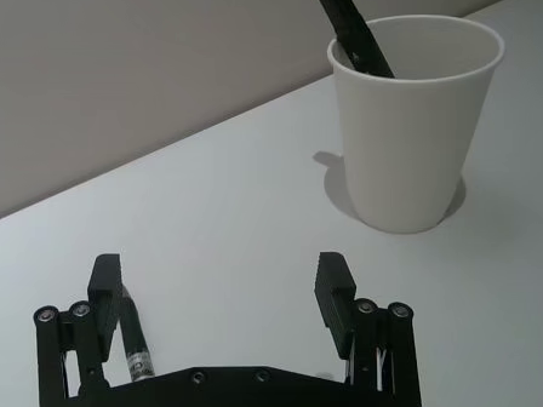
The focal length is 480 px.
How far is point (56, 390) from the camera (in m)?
0.128
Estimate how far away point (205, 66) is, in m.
0.421
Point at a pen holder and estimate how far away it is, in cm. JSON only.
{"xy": [406, 125], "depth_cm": 24.4}
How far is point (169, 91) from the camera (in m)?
0.416
